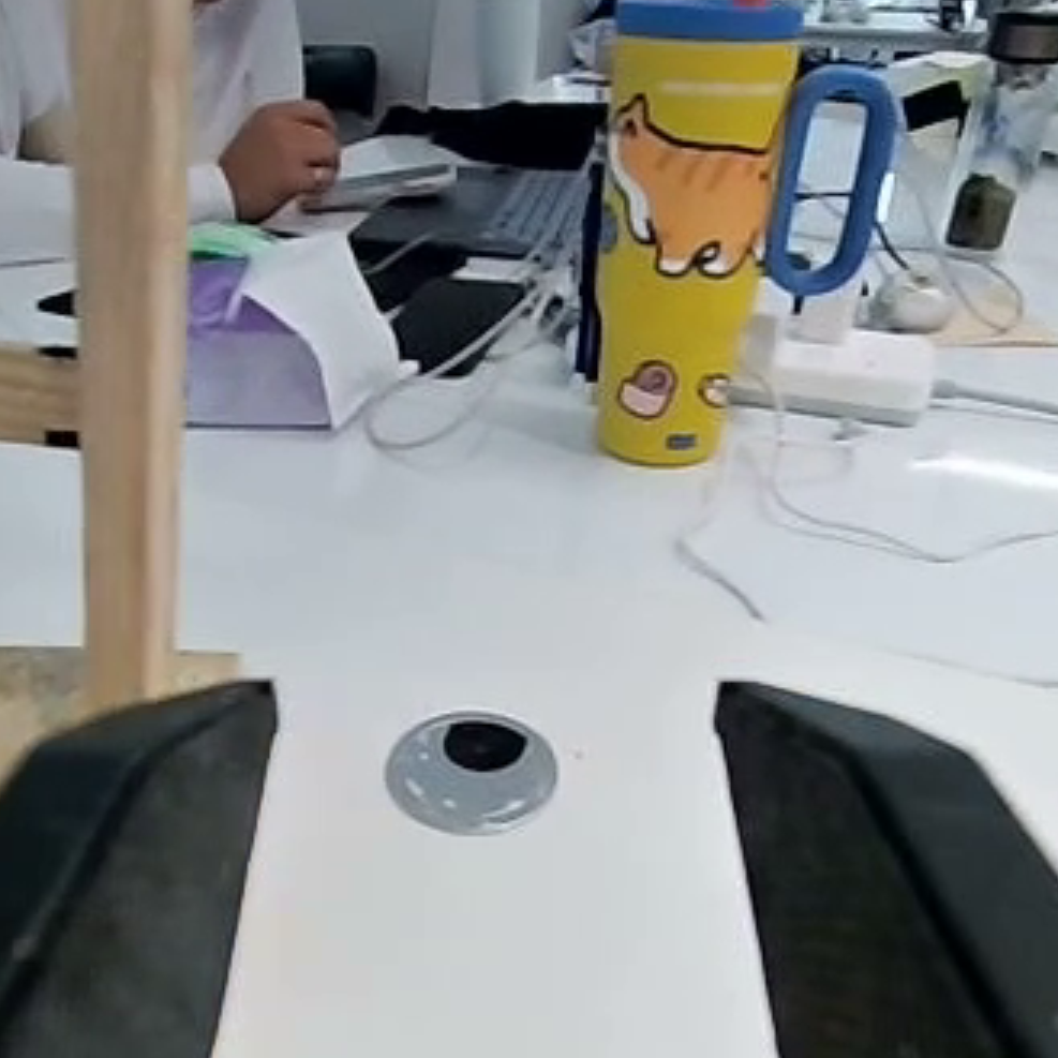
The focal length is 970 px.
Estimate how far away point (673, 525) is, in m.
0.48
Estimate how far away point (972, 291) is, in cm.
78.9
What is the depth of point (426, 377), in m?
0.64
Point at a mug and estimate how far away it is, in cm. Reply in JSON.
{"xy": [712, 117], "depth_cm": 42.6}
